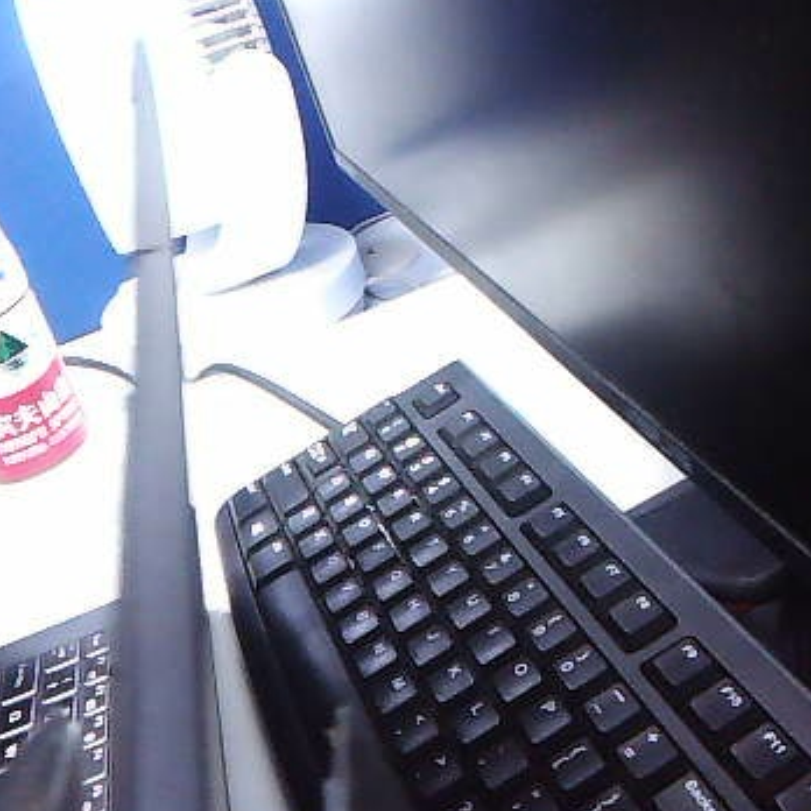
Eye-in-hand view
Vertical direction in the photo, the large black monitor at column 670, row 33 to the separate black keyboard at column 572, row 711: down.
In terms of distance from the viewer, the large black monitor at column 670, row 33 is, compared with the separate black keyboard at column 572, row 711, closer.
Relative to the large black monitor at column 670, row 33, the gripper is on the left.
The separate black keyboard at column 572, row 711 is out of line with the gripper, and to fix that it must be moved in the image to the left.
